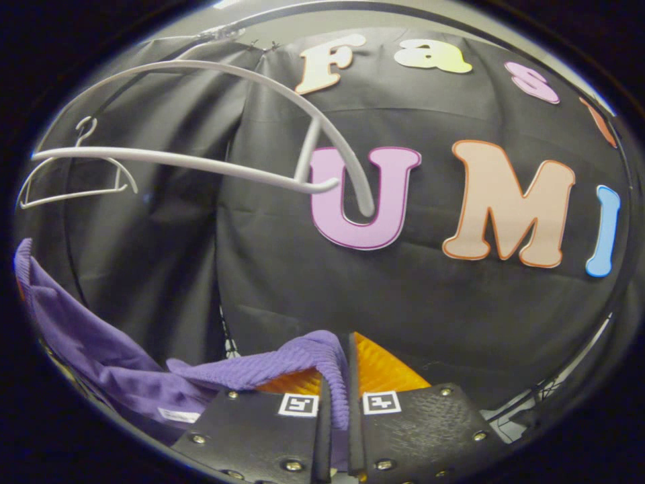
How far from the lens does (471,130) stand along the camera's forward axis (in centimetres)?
33.8

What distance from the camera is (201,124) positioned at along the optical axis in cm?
52.1

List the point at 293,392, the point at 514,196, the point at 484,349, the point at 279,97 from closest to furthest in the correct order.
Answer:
the point at 293,392 → the point at 514,196 → the point at 484,349 → the point at 279,97

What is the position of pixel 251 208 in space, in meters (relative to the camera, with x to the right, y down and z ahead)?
(-0.218, -0.118, 0.626)

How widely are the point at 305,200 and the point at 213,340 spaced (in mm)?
699

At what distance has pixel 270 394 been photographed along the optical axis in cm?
6.3

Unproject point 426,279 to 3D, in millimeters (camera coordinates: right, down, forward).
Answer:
(236, 98, 441)

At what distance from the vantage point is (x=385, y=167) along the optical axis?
45.4 centimetres

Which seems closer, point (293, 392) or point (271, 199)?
point (293, 392)

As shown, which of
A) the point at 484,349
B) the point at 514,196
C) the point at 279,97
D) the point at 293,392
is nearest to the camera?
the point at 293,392

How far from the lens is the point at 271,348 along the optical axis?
650mm

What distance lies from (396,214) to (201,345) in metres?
0.83

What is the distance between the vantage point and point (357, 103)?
464 mm

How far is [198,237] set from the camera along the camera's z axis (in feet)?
2.06

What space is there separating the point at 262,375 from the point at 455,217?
46.7 centimetres

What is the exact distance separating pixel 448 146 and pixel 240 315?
33.42 inches

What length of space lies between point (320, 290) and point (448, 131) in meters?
0.56

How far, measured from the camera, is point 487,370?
1.184 ft

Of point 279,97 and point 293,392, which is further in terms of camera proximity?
point 279,97

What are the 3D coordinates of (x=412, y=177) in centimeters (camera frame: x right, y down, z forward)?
(19.8, -16.7, 43.1)

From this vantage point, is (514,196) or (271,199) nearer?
(514,196)

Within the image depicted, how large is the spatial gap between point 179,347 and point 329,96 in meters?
1.07

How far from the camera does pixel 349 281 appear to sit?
0.52m
